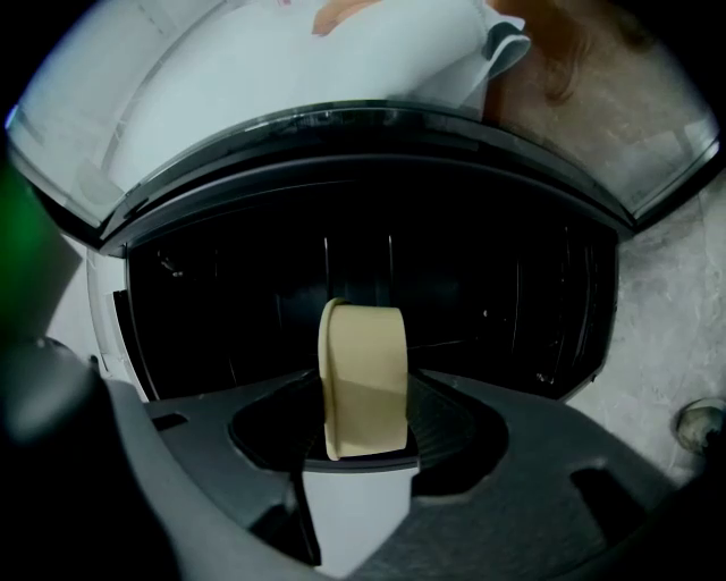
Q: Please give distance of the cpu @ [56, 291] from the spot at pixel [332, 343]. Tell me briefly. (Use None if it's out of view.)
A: None
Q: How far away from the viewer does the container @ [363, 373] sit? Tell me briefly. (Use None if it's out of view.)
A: The camera depth at the container @ [363, 373] is 87 mm.
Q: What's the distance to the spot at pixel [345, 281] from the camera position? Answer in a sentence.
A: The spot at pixel [345, 281] lies at roughly 405 mm from the camera.
